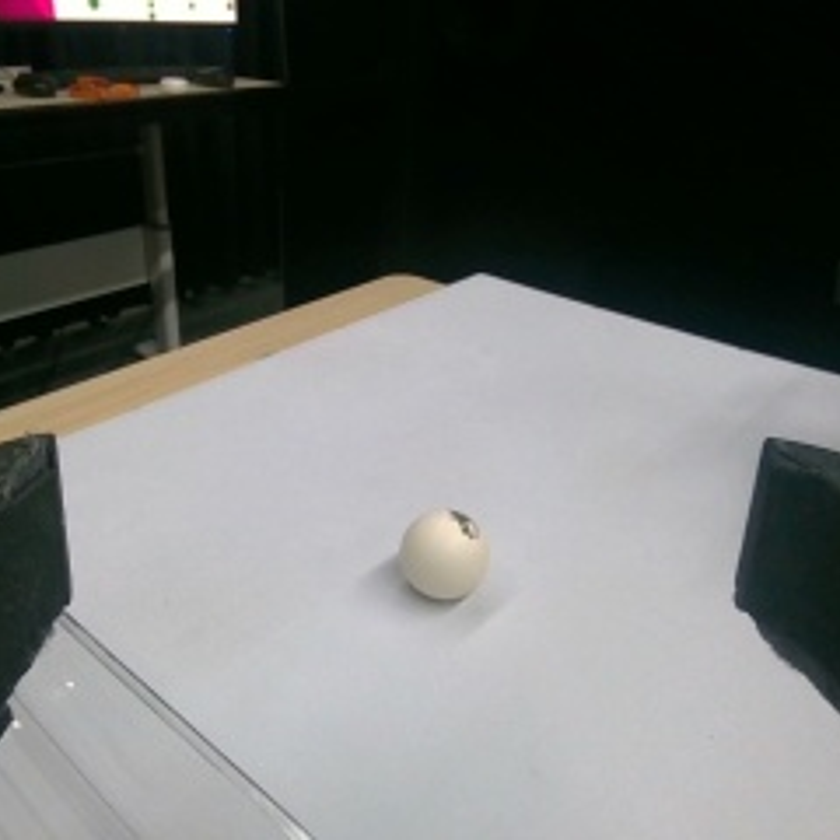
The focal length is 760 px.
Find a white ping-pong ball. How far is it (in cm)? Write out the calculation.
Pixel: (446, 547)
Edge pixels: (413, 585), (475, 523)
Size in pixels = √((475 - 413)² + (585 - 523)²) = 88 px
Actual size ≈ 3.9 cm
Depth = focal length × actual size / size in pixels = 760 × 3.9 / 88 = 33.7 cm
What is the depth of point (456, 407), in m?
0.522
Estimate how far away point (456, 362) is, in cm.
58.5
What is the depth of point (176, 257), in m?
2.581
